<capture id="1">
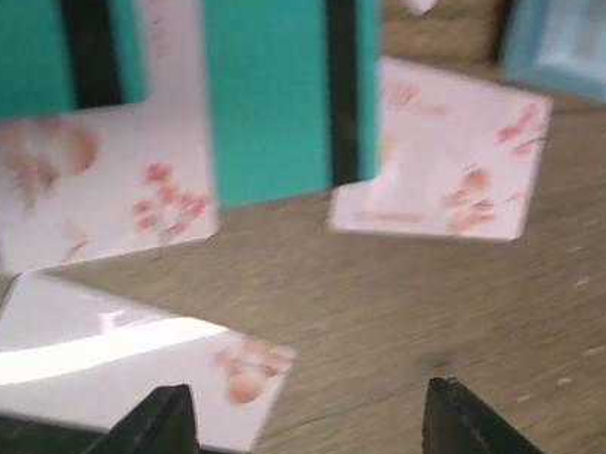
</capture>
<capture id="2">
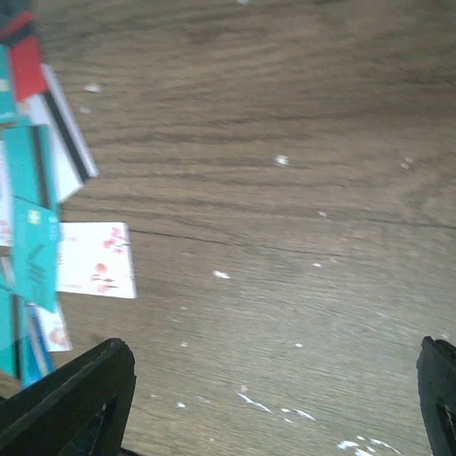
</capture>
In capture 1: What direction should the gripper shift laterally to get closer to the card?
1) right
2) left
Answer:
1)
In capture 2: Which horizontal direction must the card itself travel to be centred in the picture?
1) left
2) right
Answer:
2)
